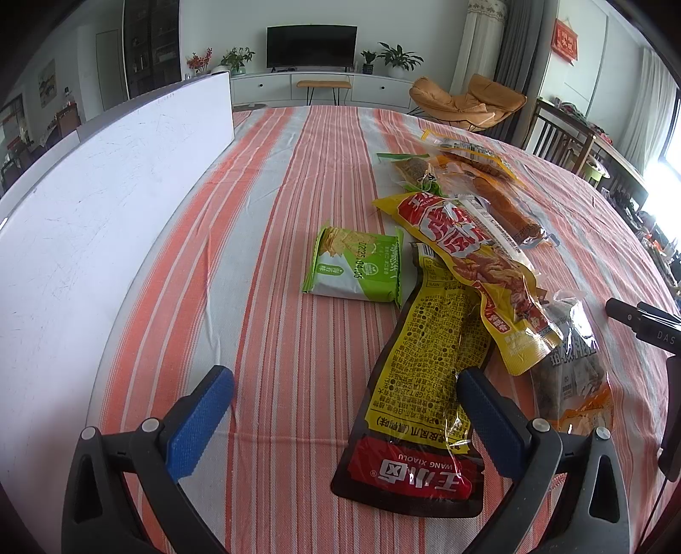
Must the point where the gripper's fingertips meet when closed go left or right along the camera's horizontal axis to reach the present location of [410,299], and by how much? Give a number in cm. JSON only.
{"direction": "right", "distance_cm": 3.7}

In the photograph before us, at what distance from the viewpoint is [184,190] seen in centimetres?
19.6

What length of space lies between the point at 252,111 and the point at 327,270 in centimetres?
43.8

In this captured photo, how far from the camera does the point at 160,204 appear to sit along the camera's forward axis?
0.539 feet

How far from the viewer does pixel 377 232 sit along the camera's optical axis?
0.181 metres

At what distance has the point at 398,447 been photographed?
0.091m

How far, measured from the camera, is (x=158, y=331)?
12.1 centimetres

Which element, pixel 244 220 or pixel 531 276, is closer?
pixel 531 276

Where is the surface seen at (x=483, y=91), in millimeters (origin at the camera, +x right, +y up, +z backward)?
(1156, 1664, -1447)

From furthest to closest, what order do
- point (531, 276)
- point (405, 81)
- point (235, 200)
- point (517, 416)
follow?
point (405, 81)
point (235, 200)
point (531, 276)
point (517, 416)

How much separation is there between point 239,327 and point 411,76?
2863 millimetres

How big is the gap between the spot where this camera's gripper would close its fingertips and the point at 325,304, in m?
0.032

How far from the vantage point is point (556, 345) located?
10.4cm

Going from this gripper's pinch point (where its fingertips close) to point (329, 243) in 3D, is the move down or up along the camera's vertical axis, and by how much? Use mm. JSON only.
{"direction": "up", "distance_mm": 64}

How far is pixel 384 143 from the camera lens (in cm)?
29.3

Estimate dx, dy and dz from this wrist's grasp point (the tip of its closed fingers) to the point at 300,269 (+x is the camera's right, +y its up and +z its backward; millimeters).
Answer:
(-25, 49, -25)

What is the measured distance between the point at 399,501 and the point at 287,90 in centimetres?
278.4

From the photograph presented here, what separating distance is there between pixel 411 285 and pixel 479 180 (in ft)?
0.587

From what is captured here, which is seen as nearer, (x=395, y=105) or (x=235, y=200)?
(x=235, y=200)

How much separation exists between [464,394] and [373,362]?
0.152 ft

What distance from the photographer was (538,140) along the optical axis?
1.485 metres

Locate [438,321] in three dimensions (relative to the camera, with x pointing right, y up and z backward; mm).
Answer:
(48, -14, -127)

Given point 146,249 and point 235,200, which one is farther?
point 235,200

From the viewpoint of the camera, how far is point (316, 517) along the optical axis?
7.7 centimetres

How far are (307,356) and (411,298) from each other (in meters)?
0.064

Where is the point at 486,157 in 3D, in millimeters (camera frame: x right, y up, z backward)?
(183, 174, -267)

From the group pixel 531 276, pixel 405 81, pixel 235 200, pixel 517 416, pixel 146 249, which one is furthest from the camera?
pixel 405 81
